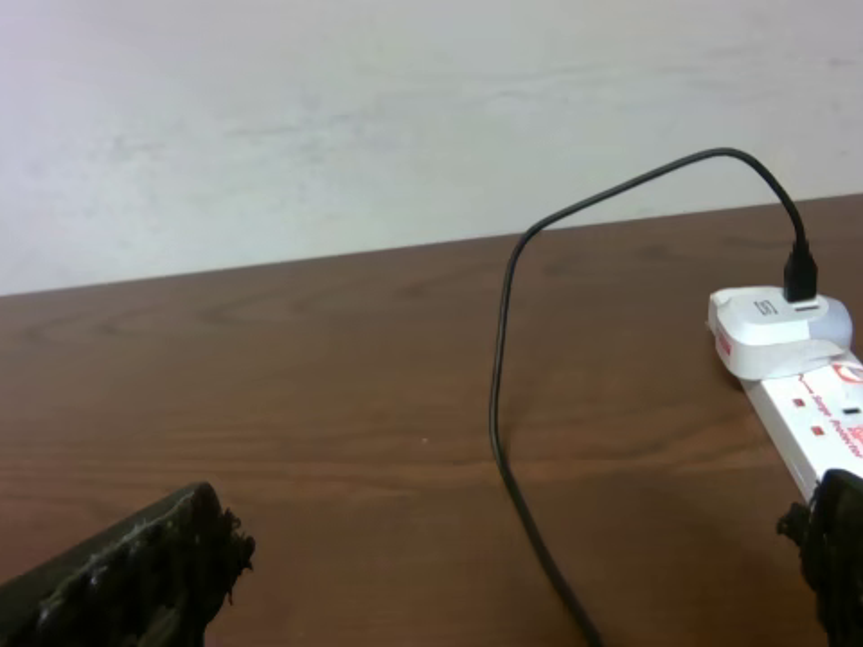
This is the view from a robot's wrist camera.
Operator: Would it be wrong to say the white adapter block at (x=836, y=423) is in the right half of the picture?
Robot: No
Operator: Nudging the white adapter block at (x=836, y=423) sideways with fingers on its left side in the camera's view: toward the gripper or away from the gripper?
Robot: Away from the gripper
